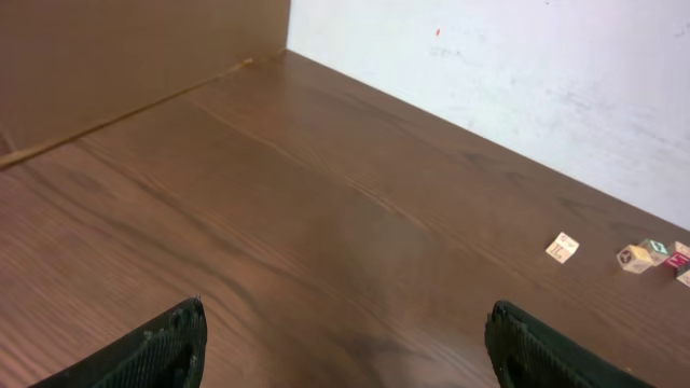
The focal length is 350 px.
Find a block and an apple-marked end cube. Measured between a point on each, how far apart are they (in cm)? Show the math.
Block: pixel (633, 258), depth ≈ 54.3 cm
Apple-marked end cube: pixel (654, 248), depth ≈ 55.9 cm
Difference across the image ≈ 5.0 cm
Depth difference = 55.9 - 54.3 = 1.6 cm
Distance = sqrt(difference across the image^2 + depth difference^2) = sqrt(5.0^2 + 1.6^2) = 5.2 cm
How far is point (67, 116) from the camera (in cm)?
49.7
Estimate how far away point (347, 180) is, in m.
0.57
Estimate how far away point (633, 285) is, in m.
0.54
